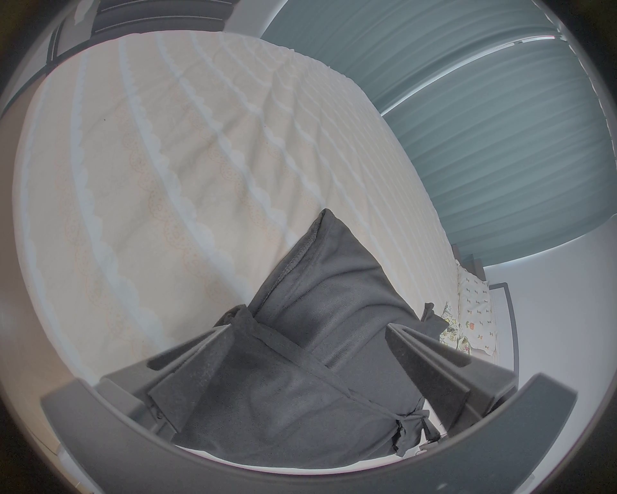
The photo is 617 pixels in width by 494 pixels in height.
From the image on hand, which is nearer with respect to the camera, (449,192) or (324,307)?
(324,307)

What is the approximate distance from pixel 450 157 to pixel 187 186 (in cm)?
165.5

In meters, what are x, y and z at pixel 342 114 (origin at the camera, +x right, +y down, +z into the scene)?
(0.100, -0.392, 0.405)

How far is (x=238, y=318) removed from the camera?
0.121 m

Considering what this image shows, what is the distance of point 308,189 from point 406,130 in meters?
1.441

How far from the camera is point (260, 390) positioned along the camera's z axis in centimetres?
11.5

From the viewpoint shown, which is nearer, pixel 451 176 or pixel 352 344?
pixel 352 344

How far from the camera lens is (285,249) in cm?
17.4

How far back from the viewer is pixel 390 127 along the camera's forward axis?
1105mm

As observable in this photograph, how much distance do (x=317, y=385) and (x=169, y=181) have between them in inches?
9.78

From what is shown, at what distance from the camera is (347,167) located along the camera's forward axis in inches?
12.35

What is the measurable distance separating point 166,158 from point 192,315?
14.4cm

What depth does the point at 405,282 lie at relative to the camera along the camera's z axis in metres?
0.349

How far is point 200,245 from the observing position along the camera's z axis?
12.6cm

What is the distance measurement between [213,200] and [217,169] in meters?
0.037

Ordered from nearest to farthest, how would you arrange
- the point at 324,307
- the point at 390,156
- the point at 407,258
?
the point at 324,307 < the point at 407,258 < the point at 390,156

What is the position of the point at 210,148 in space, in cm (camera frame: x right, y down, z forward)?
(-10.5, -10.6, 14.7)

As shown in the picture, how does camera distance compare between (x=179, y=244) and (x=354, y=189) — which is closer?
(x=179, y=244)

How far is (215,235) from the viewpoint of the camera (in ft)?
0.442

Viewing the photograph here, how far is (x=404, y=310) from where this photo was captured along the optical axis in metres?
0.305

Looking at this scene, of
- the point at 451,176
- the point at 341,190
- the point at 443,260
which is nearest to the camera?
the point at 341,190

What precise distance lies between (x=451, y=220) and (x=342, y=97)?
4.862 ft

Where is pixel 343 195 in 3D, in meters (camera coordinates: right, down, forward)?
(0.060, -0.089, 0.274)
